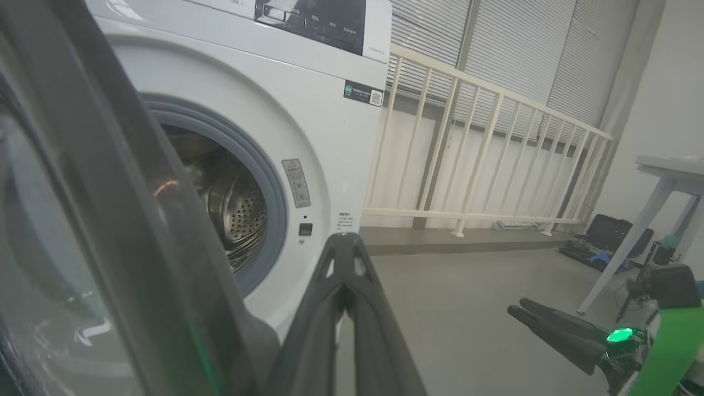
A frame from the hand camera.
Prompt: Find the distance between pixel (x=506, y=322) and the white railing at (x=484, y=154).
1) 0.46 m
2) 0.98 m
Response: 2

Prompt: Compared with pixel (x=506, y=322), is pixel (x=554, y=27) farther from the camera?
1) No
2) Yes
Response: 2

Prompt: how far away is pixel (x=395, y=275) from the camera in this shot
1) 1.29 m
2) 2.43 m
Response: 1

